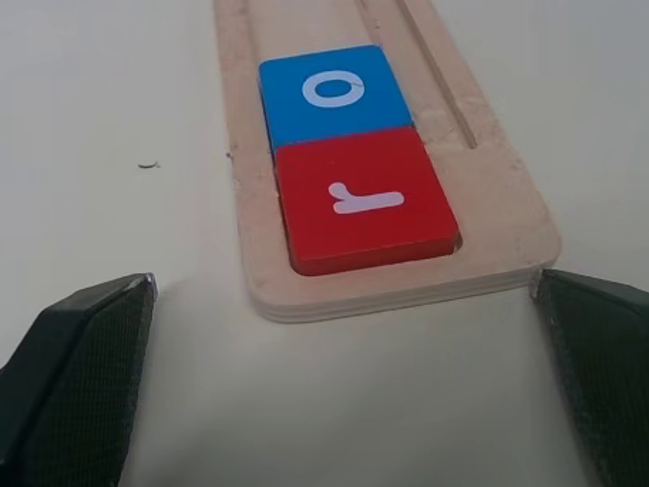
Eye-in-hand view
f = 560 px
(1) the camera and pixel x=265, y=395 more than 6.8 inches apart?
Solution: nope
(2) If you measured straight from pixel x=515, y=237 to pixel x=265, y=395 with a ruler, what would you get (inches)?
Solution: 2 inches
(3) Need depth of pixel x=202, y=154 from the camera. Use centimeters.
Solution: 14 centimeters
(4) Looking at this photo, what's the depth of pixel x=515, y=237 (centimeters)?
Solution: 11 centimeters
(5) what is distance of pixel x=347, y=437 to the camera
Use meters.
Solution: 0.10 meters
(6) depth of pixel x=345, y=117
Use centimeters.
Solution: 13 centimeters
